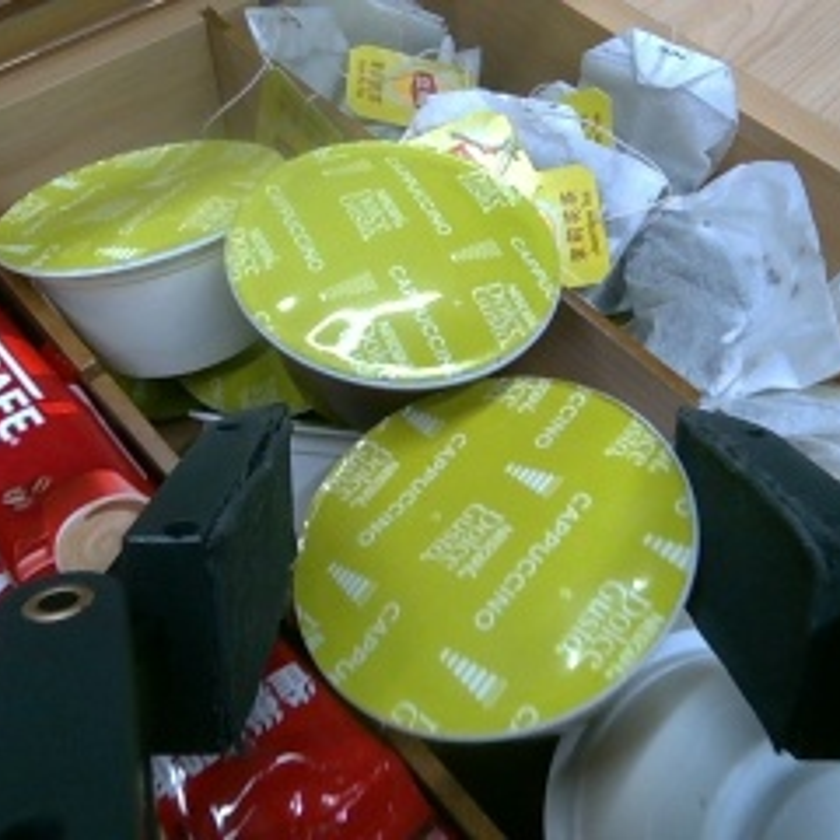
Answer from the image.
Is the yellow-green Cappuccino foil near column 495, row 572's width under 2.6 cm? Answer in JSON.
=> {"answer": false}
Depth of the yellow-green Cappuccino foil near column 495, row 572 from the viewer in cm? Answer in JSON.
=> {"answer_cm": 8.1}
